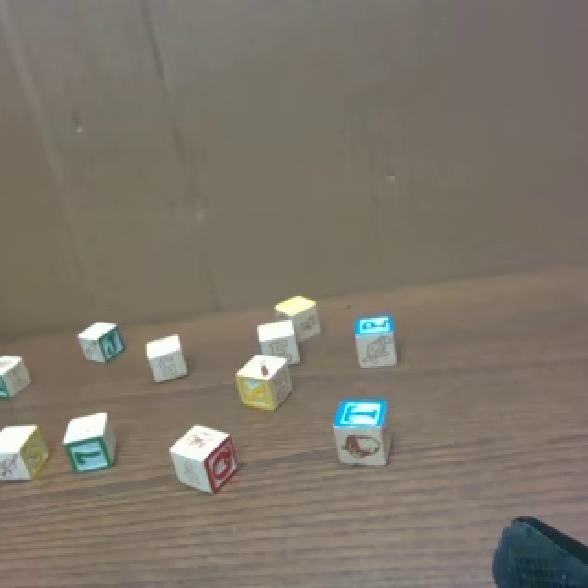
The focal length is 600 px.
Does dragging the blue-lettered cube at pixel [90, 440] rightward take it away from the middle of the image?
no
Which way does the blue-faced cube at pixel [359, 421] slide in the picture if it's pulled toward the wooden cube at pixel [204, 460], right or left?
left
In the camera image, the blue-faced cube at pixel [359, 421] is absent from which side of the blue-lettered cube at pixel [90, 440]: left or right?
left
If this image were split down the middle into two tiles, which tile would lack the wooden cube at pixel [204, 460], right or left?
right
